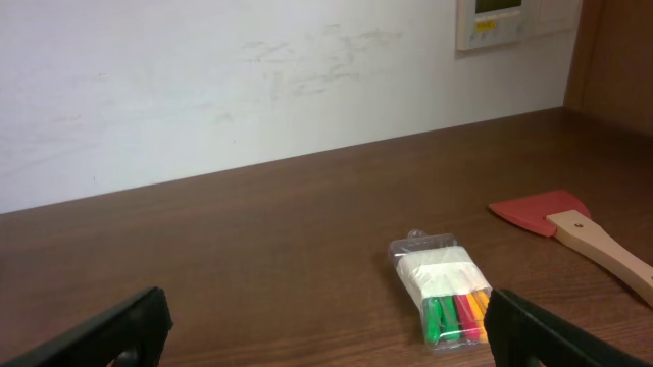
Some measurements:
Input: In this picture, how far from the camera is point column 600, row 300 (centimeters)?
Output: 27.4 cm.
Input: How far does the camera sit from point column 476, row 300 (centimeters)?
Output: 26.0 cm.
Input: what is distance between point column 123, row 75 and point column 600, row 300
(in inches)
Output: 26.3 in.
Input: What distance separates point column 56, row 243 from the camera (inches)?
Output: 19.0 in.
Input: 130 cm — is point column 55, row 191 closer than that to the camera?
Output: Yep.
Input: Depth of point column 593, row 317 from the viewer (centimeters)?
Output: 26.1 cm.
